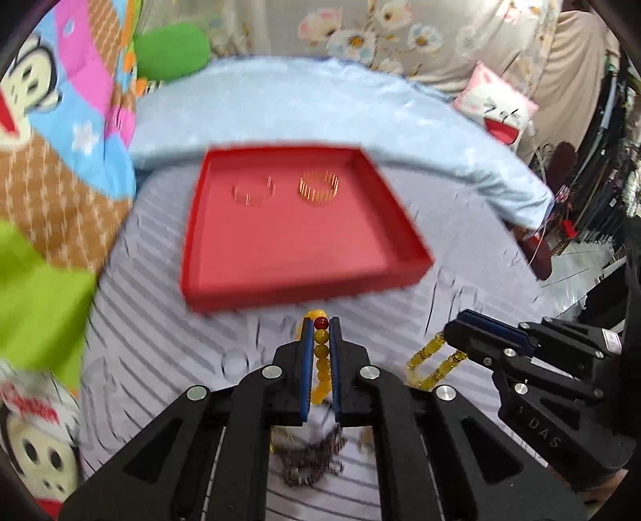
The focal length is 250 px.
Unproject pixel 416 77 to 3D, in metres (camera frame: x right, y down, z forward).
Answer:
(0.472, -0.902, 0.904)

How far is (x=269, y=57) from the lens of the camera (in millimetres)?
776

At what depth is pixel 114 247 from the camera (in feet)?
0.781

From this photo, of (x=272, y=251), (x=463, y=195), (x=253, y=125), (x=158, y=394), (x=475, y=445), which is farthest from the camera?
(x=463, y=195)

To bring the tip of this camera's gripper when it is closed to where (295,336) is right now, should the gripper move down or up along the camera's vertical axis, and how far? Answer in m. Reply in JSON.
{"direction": "down", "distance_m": 0.036}

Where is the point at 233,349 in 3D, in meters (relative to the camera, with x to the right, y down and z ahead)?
(-0.079, 0.081, 0.203)

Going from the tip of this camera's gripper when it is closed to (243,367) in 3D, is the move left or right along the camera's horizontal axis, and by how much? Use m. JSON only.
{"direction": "left", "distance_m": 0.067}

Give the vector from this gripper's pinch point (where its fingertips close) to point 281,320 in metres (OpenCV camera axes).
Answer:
(-0.037, 0.022, 0.098)

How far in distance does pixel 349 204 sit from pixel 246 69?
0.771m

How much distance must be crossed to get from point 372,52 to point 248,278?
3.824 ft

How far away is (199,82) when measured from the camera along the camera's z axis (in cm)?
55.4

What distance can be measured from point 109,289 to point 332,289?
0.837 ft

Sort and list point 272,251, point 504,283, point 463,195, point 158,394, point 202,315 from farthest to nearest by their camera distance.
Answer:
point 463,195 → point 504,283 → point 272,251 → point 202,315 → point 158,394

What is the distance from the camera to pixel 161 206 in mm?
290

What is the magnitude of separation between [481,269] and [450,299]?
9.7 cm

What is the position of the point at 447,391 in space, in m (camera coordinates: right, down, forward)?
(0.041, 0.043, 0.064)

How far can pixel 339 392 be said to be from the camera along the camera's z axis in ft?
0.239

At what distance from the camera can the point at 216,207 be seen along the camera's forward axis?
11.90 inches

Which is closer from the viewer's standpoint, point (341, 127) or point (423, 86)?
point (341, 127)

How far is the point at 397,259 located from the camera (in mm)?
288

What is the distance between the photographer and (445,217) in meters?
0.369

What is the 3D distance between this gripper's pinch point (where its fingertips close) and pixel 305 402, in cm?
6.1

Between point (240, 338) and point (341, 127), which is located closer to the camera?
point (240, 338)

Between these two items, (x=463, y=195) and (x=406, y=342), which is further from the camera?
(x=463, y=195)

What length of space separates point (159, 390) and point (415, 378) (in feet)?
0.792

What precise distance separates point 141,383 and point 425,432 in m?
0.230

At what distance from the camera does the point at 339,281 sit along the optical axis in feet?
0.702
